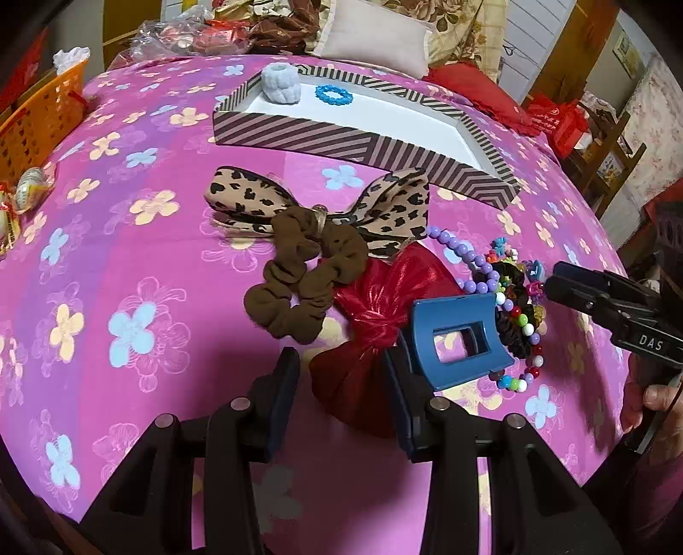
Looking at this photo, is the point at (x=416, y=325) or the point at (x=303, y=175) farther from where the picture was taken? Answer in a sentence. The point at (x=303, y=175) is farther.
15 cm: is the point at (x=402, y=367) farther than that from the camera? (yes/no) No
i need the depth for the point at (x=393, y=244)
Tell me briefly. 16.9 cm.
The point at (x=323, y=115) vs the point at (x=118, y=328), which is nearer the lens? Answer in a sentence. The point at (x=118, y=328) is closer to the camera.
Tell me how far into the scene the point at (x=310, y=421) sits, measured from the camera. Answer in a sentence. I'd say 11.8 cm.
